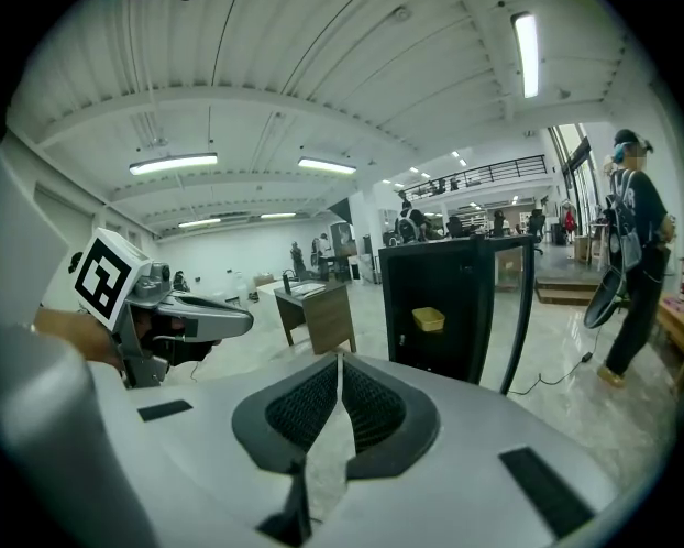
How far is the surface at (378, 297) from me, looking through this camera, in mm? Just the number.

3190

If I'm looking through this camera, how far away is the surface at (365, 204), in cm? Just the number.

413.8

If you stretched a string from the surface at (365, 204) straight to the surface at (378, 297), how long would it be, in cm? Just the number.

247.8

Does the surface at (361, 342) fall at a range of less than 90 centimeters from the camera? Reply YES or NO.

NO

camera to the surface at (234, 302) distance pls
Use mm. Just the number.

4943

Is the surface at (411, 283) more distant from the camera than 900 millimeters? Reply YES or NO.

NO

